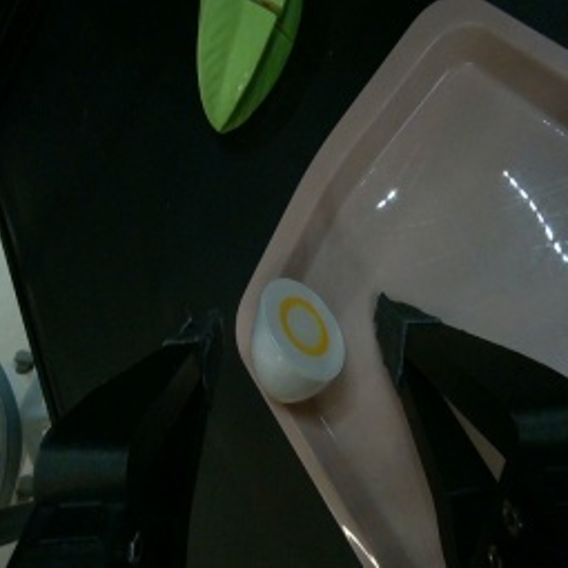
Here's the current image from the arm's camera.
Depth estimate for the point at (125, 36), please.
0.265 meters
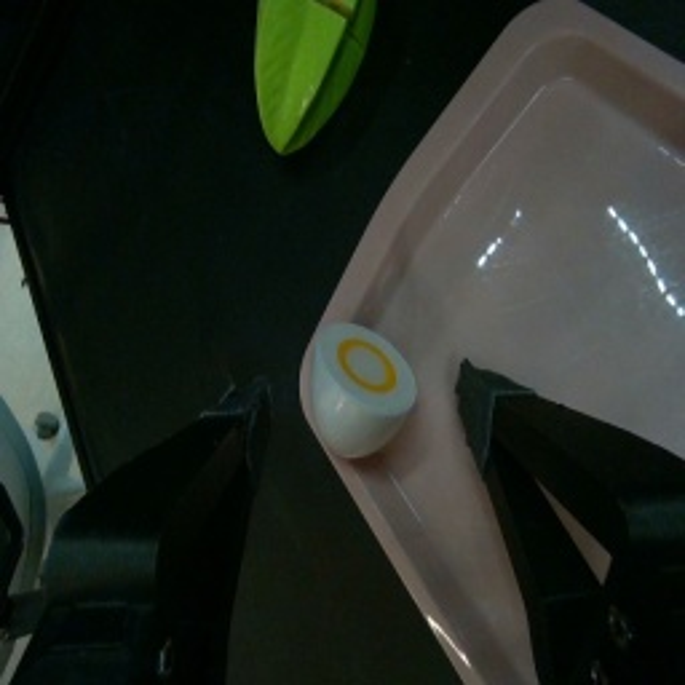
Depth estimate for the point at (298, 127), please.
0.183 meters
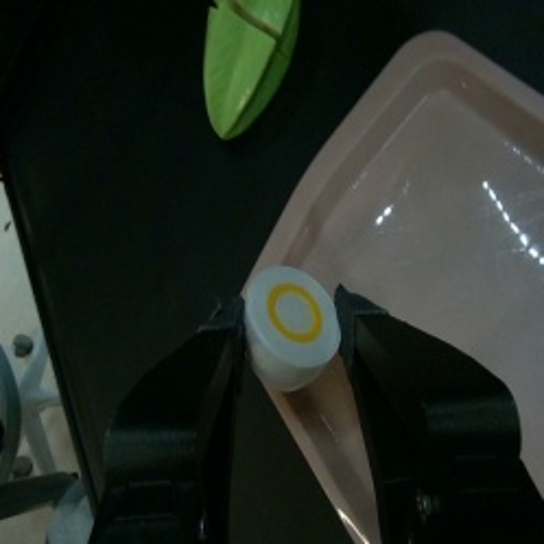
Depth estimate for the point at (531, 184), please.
0.141 meters
